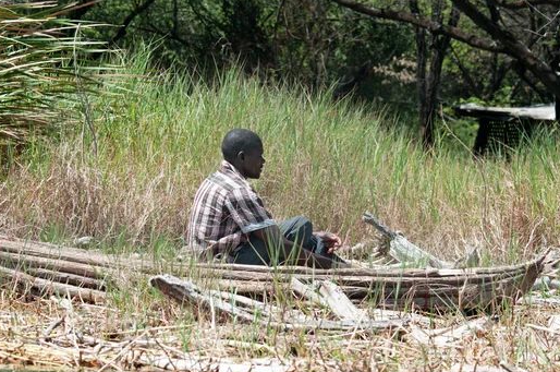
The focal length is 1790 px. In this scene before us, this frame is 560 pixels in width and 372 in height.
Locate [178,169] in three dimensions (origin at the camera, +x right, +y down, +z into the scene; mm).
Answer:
(-830, -133, 14627)

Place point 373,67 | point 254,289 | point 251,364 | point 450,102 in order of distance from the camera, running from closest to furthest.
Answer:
point 251,364
point 254,289
point 373,67
point 450,102

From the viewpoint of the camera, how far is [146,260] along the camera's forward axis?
33.1 feet

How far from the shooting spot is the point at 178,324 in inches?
331

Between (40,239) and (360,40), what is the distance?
2304 cm

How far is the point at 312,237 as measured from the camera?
1172 cm

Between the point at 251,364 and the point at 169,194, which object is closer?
the point at 251,364

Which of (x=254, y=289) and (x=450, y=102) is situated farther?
(x=450, y=102)

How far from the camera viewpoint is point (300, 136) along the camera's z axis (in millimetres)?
16409

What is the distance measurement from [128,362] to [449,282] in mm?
2266

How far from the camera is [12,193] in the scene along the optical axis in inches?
520

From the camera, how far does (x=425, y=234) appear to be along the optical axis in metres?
14.5

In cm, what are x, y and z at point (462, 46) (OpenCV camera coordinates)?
(438, -335, 4311)

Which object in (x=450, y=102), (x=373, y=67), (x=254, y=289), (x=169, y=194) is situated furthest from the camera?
(x=450, y=102)

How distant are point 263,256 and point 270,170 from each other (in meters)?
5.03

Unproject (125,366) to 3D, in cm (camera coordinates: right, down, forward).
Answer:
(-65, 76, 762)

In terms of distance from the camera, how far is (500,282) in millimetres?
9106

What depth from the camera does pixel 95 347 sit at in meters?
8.04

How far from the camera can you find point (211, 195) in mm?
10750

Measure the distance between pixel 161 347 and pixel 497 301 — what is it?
2.64 m

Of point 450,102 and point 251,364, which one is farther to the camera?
point 450,102

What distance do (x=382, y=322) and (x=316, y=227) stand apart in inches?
259

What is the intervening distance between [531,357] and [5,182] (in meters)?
6.74
